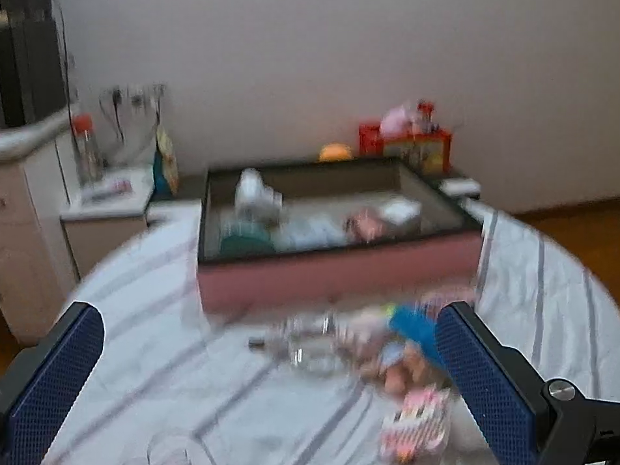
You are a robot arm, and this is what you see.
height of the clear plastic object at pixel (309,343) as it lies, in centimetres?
It's 1.7 centimeters tall.
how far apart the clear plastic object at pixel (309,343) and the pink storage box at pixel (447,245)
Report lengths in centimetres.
~16.6 centimeters
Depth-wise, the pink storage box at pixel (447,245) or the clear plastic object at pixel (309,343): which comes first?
It's the clear plastic object.
